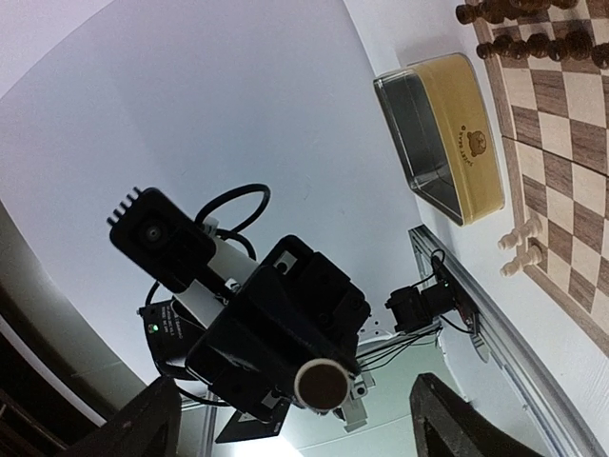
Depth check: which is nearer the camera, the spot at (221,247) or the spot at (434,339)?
The spot at (221,247)
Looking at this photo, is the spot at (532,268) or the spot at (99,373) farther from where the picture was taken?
The spot at (99,373)
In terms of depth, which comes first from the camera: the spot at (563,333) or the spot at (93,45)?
The spot at (563,333)
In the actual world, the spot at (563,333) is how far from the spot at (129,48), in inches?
32.9 inches
